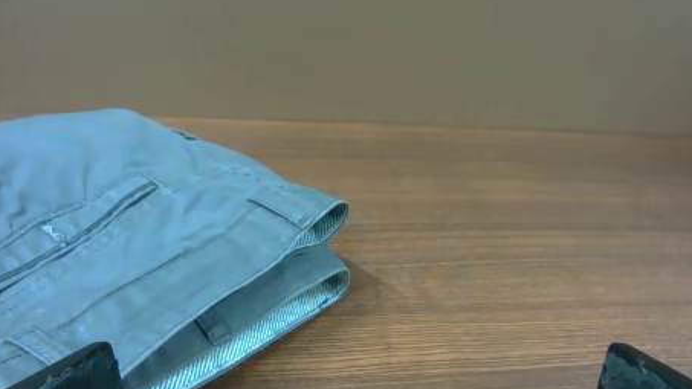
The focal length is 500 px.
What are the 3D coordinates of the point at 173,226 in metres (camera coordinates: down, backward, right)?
(0.020, -0.306, -0.105)

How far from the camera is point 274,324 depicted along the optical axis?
302 millimetres

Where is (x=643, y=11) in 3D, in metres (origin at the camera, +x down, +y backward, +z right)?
(-0.220, -0.576, 0.358)

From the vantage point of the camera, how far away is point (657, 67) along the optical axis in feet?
2.037

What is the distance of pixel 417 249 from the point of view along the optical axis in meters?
0.422

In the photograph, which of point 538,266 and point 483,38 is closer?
point 538,266

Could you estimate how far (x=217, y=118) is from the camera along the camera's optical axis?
61.5 centimetres

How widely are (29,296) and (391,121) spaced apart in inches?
18.18

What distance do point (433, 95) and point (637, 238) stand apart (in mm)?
287

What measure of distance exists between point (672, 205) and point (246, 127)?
488 millimetres

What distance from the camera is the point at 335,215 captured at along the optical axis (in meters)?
0.340

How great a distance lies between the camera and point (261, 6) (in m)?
0.545

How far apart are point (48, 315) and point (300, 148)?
1.137 feet

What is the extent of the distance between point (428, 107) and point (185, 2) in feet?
1.010

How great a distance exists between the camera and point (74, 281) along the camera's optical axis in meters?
0.270

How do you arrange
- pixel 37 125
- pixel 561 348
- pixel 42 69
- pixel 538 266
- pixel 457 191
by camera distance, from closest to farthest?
pixel 561 348 → pixel 37 125 → pixel 538 266 → pixel 457 191 → pixel 42 69

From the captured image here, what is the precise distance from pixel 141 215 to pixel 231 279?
0.250 ft

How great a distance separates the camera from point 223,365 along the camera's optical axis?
0.273 metres

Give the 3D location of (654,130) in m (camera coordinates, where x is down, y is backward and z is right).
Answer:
(-0.090, -0.673, 0.432)

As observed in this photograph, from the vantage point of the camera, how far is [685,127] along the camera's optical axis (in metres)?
0.675

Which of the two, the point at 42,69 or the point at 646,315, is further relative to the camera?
the point at 42,69

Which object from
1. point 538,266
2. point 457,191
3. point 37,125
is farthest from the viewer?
point 457,191

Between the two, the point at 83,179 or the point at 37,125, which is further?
the point at 37,125
